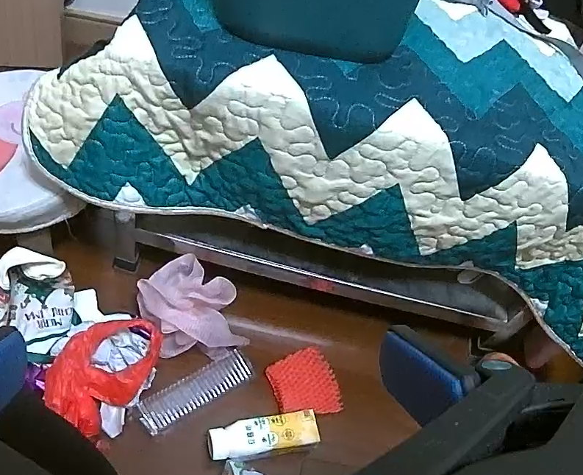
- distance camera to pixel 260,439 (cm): 63
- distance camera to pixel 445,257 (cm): 63
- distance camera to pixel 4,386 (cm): 11
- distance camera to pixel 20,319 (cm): 61
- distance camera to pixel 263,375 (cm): 72
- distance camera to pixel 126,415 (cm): 64
